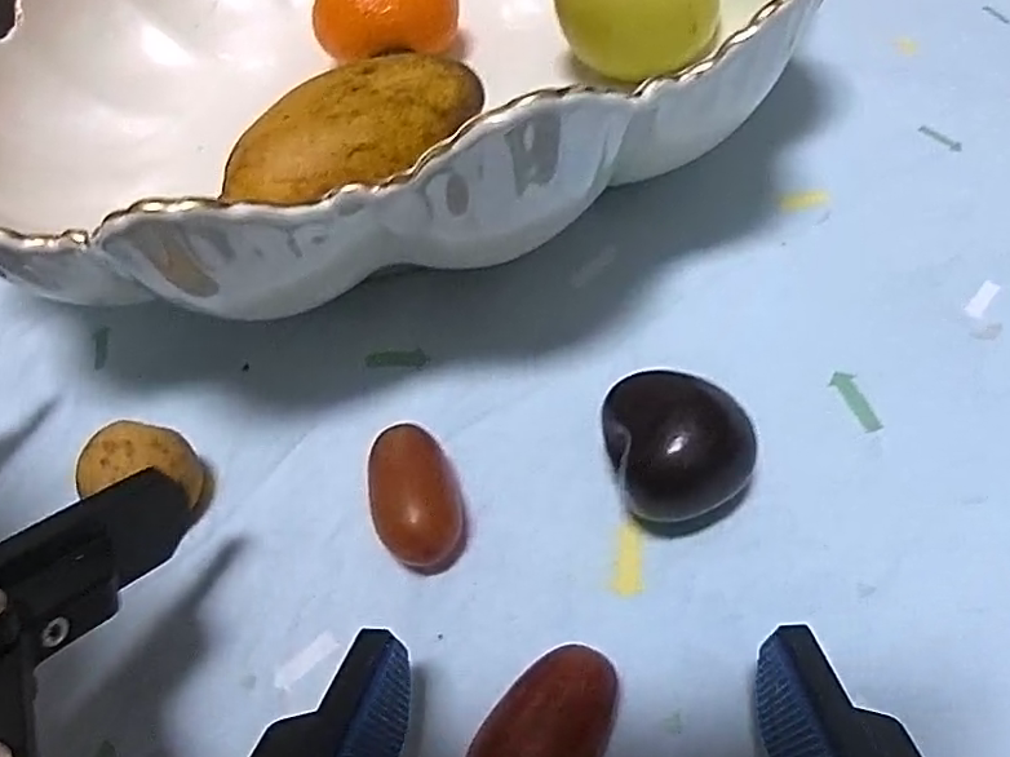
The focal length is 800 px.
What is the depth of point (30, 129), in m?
0.200
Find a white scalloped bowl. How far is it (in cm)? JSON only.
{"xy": [106, 38], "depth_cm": 23.7}
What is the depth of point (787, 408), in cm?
16.2
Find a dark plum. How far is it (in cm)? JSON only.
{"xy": [681, 460], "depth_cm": 13.6}
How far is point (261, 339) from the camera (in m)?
0.185
